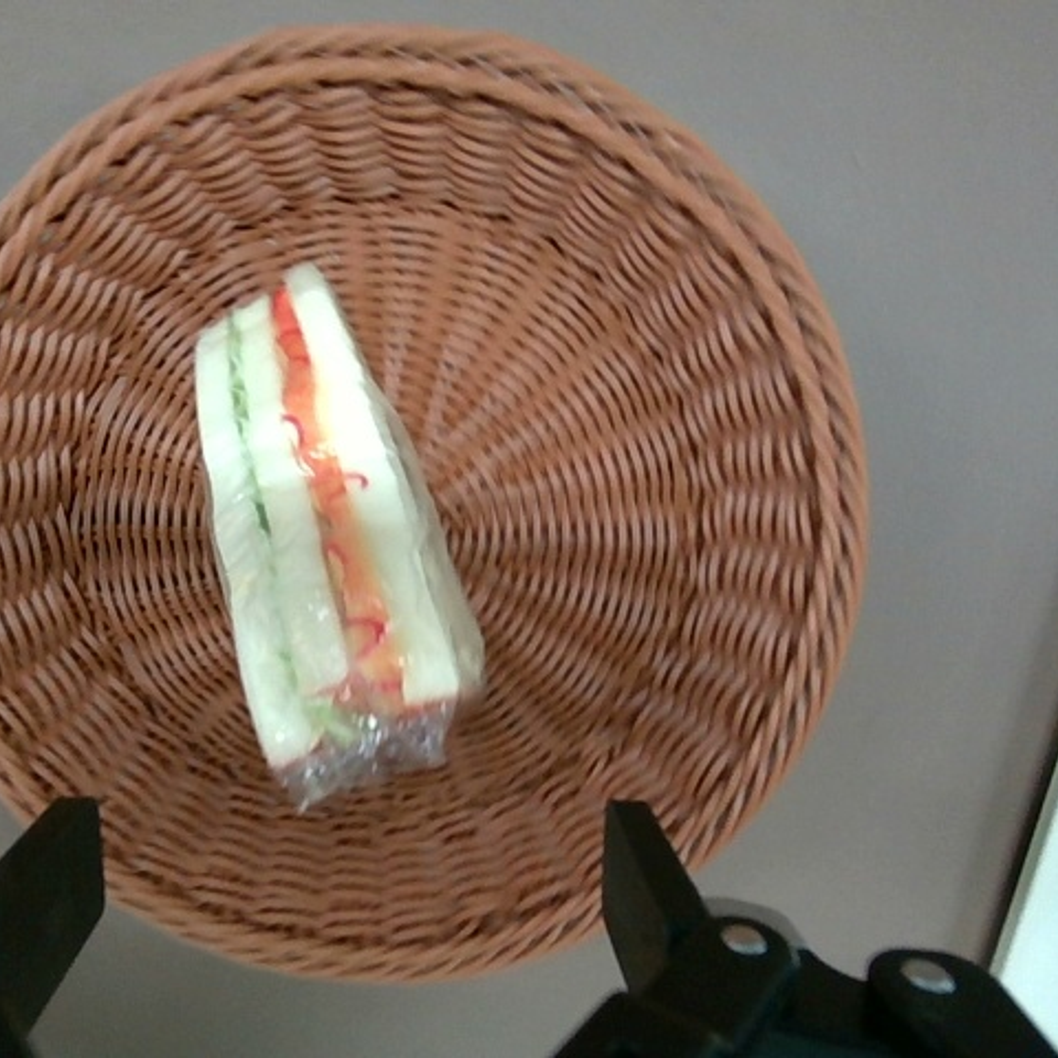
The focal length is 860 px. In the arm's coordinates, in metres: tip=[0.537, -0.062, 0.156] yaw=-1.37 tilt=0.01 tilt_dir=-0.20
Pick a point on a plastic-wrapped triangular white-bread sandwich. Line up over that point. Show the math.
Plastic-wrapped triangular white-bread sandwich: at (360, 651)
Spot straight below the gripper: (365, 765)
Gap right in the image ≈ -0.001 m
Gap up in the image ≈ 0.024 m
Image right, in the arm's axes = (cos(yaw), sin(yaw)) = (cos(-1.37), sin(-1.37)) = (0.199, -0.980)
Image up, in the arm's axes = (-sin(yaw), cos(yaw)) = (0.980, 0.199)
Move = gap right · image right + gap up · image up = -0.001 · (0.199, -0.980) + 0.024 · (0.980, 0.199) = (0.023, 0.006) m
Goal = tip + move = (0.537, -0.062) + (0.023, 0.006) = (0.560, -0.056) m
Length of the move = √(0.023² + 0.006²) = 0.024 m
Lined up to begin with (within 0.02 m)? 0.024 ≥ 0.02, so no
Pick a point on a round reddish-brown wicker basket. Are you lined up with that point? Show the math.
Round reddish-brown wicker basket: at (596, 331)
Spot straight below the gripper: (365, 765)
Gap right in the image ≈ 0.072 m
Gap up in the image ≈ 0.101 m
Image right, in the arm's axes = (cos(yaw), sin(yaw)) = (cos(-1.37), sin(-1.37)) = (0.199, -0.980)
Image up, in the arm's axes = (-sin(yaw), cos(yaw)) = (0.980, 0.199)
Move = gap right · image right + gap up · image up = 0.072 · (0.199, -0.980) + 0.101 · (0.980, 0.199) = (0.113, -0.050) m
Goal = tip + move = (0.537, -0.062) + (0.113, -0.050) = (0.650, -0.112) m
Length of the move = √(0.113² + (-0.050)²) = 0.124 m
Lined up (within 0.02 m)? 0.124 ≥ 0.02, so no
